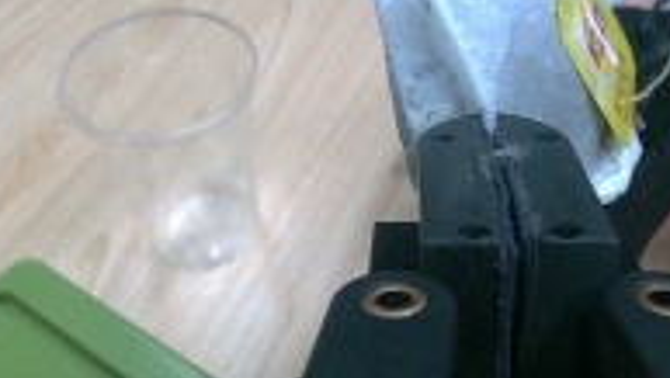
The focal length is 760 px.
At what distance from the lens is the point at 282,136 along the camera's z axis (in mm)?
385

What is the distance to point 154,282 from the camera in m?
0.339

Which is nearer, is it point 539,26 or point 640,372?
point 640,372

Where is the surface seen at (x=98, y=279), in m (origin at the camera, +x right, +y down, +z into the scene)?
(-0.101, 0.039, 0.341)

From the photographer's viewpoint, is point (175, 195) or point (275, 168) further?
point (275, 168)

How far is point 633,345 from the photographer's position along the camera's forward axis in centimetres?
6.6

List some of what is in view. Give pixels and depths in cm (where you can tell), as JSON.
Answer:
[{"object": "clear plastic cup", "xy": [168, 130]}, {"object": "pyramid tea bag", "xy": [470, 53], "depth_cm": 12.9}]

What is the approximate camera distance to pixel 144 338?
0.566 feet

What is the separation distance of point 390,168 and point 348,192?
0.081ft

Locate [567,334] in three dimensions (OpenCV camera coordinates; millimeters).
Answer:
(26, 16, 82)

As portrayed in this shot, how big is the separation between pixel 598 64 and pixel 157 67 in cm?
21.7

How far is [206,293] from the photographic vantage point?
0.334 meters

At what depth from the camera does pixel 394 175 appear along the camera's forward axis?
367mm

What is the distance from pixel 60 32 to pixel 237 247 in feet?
0.634

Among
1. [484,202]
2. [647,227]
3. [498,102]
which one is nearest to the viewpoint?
[484,202]

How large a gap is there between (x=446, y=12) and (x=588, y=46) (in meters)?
0.027

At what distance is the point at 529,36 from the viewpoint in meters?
0.134

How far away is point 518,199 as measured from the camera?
89mm
